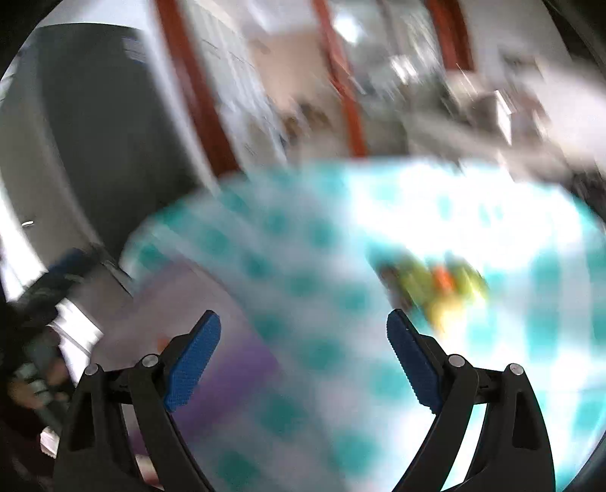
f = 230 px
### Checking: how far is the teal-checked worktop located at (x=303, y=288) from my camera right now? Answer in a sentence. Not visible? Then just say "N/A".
The camera is separated from the teal-checked worktop located at (x=303, y=288) by 46.6 centimetres.

